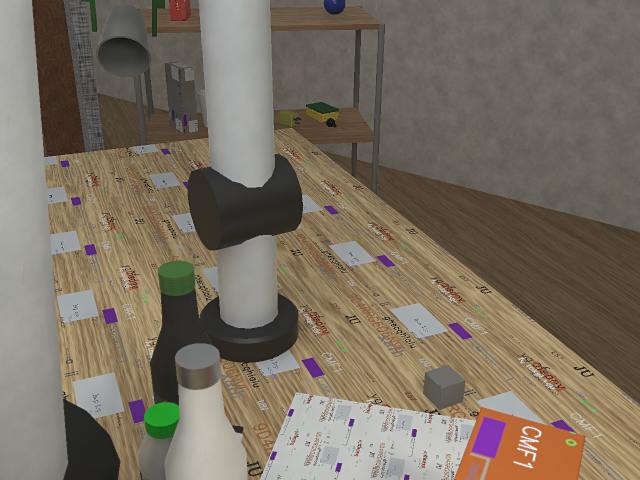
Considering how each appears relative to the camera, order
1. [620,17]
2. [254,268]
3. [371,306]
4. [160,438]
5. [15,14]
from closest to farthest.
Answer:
[15,14], [160,438], [254,268], [371,306], [620,17]

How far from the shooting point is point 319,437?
746 mm

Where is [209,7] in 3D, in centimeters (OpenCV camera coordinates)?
(-11.0, -23.2, 70.8)

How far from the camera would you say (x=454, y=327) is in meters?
0.935

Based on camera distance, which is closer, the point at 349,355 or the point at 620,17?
the point at 349,355

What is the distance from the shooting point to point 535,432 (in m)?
0.452

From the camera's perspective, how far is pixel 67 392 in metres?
0.807

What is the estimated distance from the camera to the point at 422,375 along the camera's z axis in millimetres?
842

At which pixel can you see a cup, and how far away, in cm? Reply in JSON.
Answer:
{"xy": [121, 49], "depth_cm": 111.0}

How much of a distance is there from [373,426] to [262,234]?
0.807 feet

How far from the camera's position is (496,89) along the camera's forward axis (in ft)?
9.331

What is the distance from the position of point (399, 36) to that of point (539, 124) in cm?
70.4

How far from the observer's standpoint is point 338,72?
10.737ft

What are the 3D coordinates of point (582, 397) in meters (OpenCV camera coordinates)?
(0.299, 0.179, 0.809)

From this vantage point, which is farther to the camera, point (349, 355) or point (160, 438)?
point (349, 355)

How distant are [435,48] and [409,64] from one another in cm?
14.3

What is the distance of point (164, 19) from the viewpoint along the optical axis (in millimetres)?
1741

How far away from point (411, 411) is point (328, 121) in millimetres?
1235
